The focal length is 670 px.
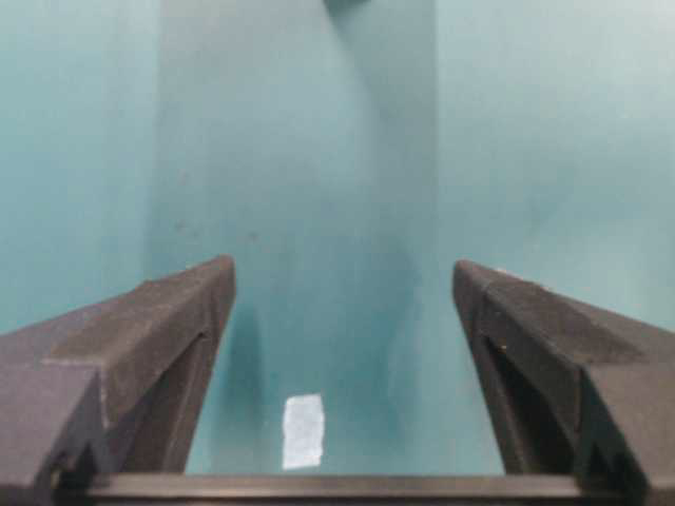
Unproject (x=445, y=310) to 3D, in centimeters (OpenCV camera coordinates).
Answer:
(3.3, 1.7, 18.2)

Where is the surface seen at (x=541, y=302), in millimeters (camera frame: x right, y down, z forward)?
(36, 9, 113)

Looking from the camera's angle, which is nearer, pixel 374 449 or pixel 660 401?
pixel 660 401

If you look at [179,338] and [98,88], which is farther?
[98,88]

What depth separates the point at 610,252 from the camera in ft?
0.610

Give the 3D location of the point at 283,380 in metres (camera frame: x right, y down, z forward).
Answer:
(-0.011, 0.035, 0.178)

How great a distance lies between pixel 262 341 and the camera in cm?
17.8

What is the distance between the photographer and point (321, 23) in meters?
0.186

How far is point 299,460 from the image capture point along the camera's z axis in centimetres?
17.6

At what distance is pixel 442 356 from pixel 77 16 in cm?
13.5

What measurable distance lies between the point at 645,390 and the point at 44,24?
0.564ft

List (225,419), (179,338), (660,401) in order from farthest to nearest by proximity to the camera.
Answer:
(225,419) → (179,338) → (660,401)

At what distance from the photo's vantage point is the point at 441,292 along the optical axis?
7.17 inches

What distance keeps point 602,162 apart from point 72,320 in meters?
0.149

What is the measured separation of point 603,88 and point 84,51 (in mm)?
145

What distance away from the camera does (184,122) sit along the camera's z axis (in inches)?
7.15

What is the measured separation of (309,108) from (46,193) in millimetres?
74

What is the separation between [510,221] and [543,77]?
0.139 ft

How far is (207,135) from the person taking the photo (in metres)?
0.182

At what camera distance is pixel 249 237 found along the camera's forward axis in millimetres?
180

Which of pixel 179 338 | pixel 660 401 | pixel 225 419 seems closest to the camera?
pixel 660 401

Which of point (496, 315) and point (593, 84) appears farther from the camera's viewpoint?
point (593, 84)

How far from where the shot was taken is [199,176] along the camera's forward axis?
181mm
